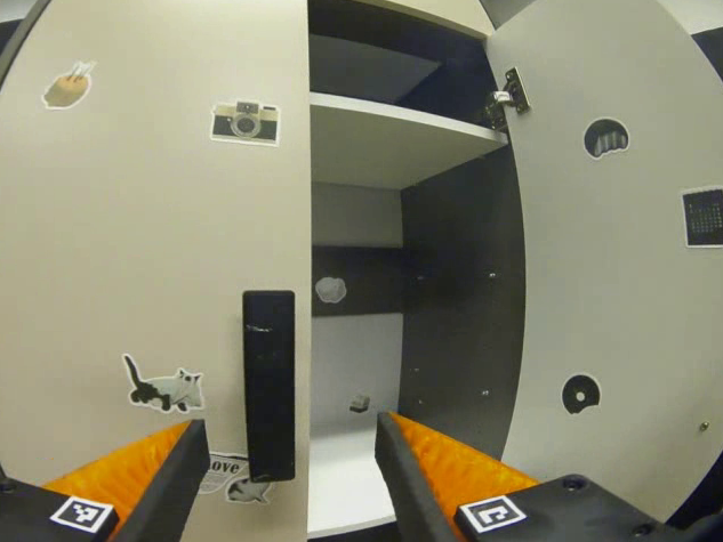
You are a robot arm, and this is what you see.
Which object lies further away from the lens, the spot at pixel <547, 313> or the spot at pixel <105, 435>?
The spot at pixel <547, 313> is further away.

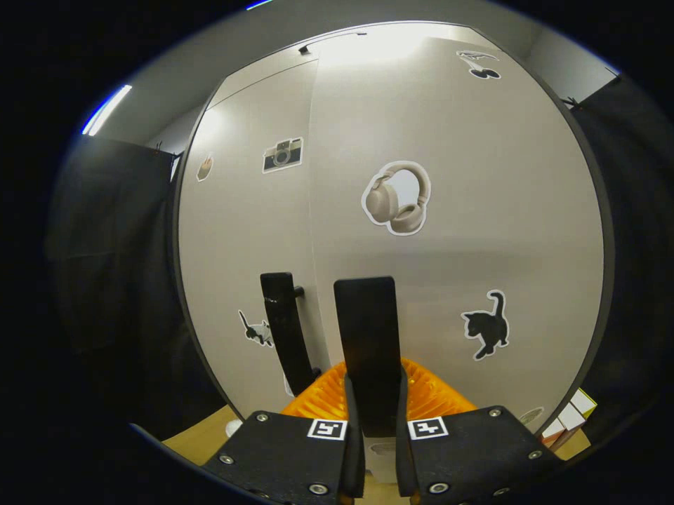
Which object lies further away from the lens, the spot at pixel <267, 116> or the spot at pixel <446, 376>?
The spot at pixel <267, 116> is further away.

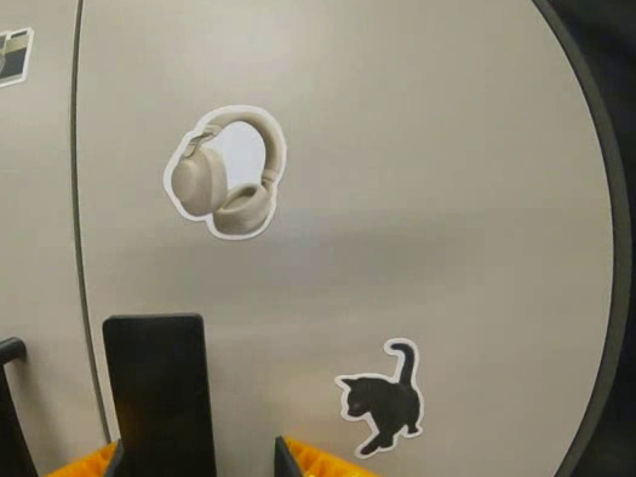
Which object lies further away from the lens, the spot at pixel <345, 22> or the spot at pixel <192, 449>?
The spot at pixel <345, 22> is further away.

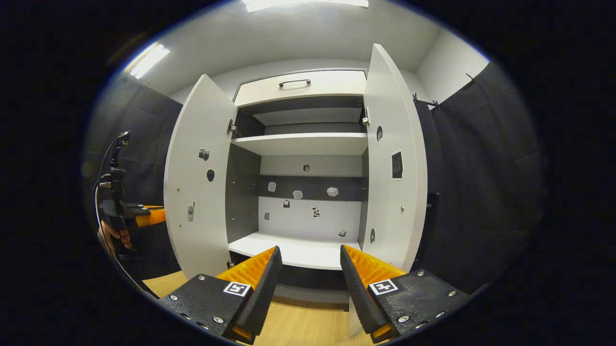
Which object lies further away from the lens, the spot at pixel <318, 205> or the spot at pixel <290, 111>?
The spot at pixel <318, 205> is further away.

